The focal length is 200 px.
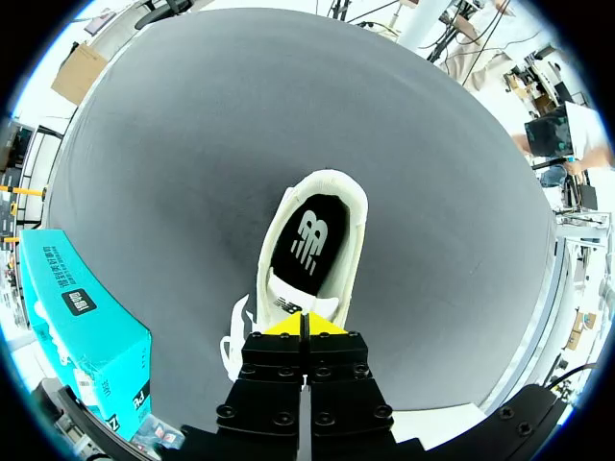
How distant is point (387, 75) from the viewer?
0.792 ft

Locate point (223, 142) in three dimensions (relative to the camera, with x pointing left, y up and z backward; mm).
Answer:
(108, 121, -231)

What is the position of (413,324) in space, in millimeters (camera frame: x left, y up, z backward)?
(-156, -129, -244)

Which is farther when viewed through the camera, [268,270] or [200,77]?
[200,77]

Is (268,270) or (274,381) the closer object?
(274,381)

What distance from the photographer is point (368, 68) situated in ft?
0.787

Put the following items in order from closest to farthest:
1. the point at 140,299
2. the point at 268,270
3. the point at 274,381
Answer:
the point at 274,381, the point at 268,270, the point at 140,299

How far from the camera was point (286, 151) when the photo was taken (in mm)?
235

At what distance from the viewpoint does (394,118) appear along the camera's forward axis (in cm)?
24.2

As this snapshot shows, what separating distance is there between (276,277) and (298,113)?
214 millimetres

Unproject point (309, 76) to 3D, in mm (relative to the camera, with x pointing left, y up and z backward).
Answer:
(-6, 238, -236)

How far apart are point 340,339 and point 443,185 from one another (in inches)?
10.96

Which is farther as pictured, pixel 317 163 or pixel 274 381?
pixel 317 163

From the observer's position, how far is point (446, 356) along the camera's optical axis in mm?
249

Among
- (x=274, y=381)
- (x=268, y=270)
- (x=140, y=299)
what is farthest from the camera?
(x=140, y=299)

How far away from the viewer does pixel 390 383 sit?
24.4 centimetres

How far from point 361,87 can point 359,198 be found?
9.10 inches

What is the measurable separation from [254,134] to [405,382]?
447 millimetres

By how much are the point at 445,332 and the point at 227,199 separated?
38.5cm

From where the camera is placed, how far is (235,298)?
0.233 m

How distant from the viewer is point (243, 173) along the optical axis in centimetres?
23.3

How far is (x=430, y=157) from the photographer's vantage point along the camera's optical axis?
0.245 metres

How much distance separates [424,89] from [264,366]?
424 millimetres
